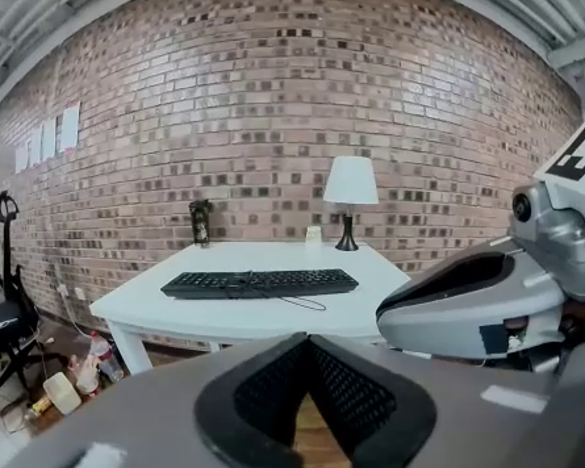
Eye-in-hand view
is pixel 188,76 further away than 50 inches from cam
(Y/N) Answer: N
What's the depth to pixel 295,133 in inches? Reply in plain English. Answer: That's 32.4 inches.
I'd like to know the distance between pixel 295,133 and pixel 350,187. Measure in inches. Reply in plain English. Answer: Somewhere around 14.5 inches.
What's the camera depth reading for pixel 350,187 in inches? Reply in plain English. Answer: 26.8 inches from the camera.
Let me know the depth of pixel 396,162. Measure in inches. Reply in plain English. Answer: Roughly 32.9 inches from the viewpoint.
